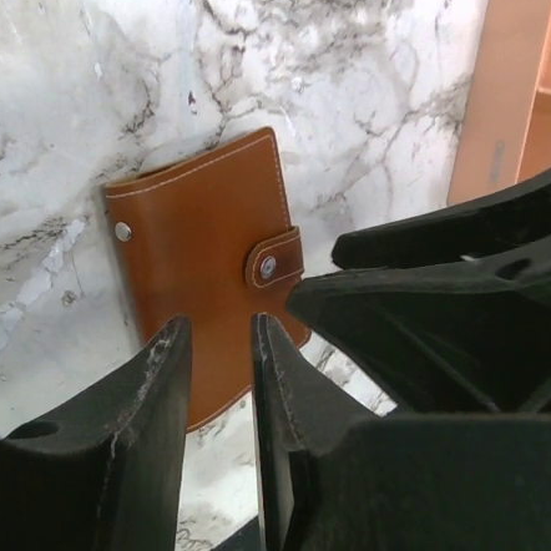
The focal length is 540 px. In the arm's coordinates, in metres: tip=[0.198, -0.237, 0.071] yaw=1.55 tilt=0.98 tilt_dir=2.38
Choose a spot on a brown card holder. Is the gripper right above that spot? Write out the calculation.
Brown card holder: at (207, 236)
Spot straight below the gripper: (108, 287)
Error right in the image: about 0.038 m
Error up in the image: about 0.015 m
Image right, in the arm's axes = (cos(yaw), sin(yaw)) = (cos(1.55), sin(1.55)) = (0.021, 1.000)
Image up, in the arm's axes = (-sin(yaw), cos(yaw)) = (-1.000, 0.021)
Move = error right * image right + error up * image up = 0.038 * (0.021, 1.000) + 0.015 * (-1.000, 0.021) = (-0.014, 0.038) m
Target = tip + move = (0.198, -0.237) + (-0.014, 0.038) = (0.184, -0.199) m
Length of the move = sqrt((-0.014)^2 + 0.038^2) = 0.040 m
Lined up (within 0.02 m)? 0.040 >= 0.02, so no
